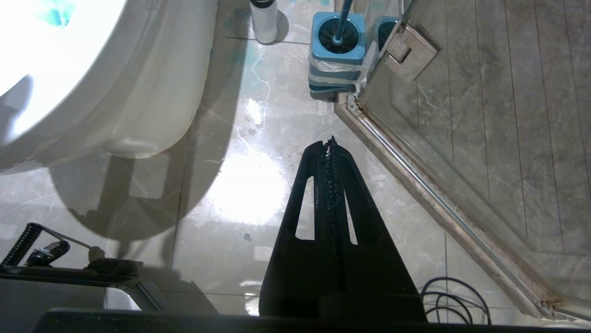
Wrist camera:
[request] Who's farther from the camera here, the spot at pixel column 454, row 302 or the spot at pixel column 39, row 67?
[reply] the spot at pixel column 454, row 302
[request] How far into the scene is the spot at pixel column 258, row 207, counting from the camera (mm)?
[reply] 654 mm
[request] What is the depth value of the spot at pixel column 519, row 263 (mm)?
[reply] 604 mm
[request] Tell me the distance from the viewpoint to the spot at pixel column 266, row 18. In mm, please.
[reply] 647 mm
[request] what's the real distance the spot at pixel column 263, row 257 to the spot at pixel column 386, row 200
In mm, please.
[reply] 293 mm
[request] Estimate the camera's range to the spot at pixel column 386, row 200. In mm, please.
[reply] 667 mm
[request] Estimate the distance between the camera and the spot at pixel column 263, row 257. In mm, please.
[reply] 632 mm
